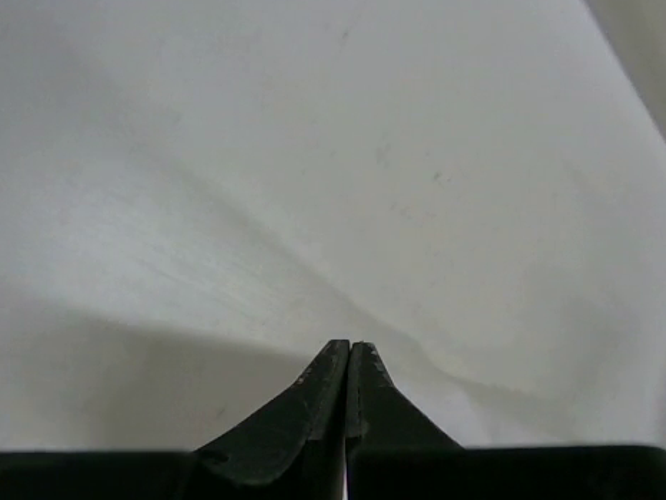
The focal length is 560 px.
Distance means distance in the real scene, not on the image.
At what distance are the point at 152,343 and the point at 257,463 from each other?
16.2 cm

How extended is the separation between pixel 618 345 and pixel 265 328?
36.5cm

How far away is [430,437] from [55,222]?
168mm

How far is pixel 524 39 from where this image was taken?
371 millimetres

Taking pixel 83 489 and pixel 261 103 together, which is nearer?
pixel 83 489

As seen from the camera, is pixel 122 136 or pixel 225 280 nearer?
pixel 122 136

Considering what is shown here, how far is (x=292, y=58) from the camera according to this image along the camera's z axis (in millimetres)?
259

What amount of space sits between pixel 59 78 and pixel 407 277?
188 mm

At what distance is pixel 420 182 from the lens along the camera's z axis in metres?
0.313

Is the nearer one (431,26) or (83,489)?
(83,489)

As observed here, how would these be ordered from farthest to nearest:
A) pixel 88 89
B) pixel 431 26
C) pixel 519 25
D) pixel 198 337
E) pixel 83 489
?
pixel 519 25 > pixel 431 26 > pixel 198 337 > pixel 88 89 > pixel 83 489

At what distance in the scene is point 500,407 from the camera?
1.204 feet

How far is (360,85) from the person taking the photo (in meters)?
0.284

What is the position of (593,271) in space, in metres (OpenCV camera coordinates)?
(0.213, 0.017, 0.443)

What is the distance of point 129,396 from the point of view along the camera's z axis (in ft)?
0.709

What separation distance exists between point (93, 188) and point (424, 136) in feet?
0.583

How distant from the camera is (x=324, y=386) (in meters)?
0.107

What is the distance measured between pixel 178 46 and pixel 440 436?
19.5cm

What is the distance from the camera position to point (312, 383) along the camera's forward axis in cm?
10.9

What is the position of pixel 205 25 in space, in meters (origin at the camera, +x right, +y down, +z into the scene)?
(-0.051, -0.090, 0.234)

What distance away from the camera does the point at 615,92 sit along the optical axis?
45.5cm

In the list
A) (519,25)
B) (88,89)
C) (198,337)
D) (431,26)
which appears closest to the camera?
(88,89)

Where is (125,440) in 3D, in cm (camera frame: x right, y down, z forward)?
(-8.0, 7.4, 21.5)
